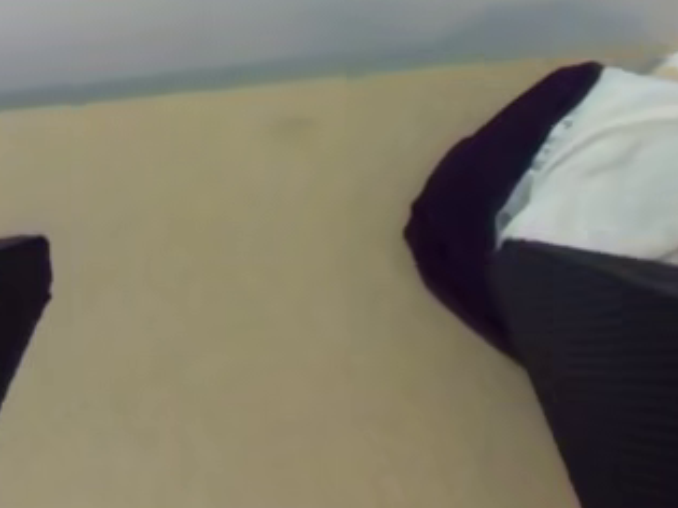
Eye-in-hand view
From the camera's viewpoint, is the spot at pixel (625, 483) closer in than the spot at pixel (231, 394)? Yes or no? yes
depth from camera for the spot at pixel (52, 233)
Measure in millimeters. No need to be exact. 441 mm
Let me know the depth of the spot at pixel (196, 278). Measure in millimeters. No need to be exact. 431 mm
I want to know how far the spot at pixel (104, 323) is from the camera. Measure in millimeters. No need to be exact. 412 mm
What's the camera's distance to the spot at pixel (339, 33) (millimeters)? No need to be exact. 553 mm
From this vantage point, how far off is the spot at pixel (231, 459) (millimeters)? No need to be exact. 378 mm
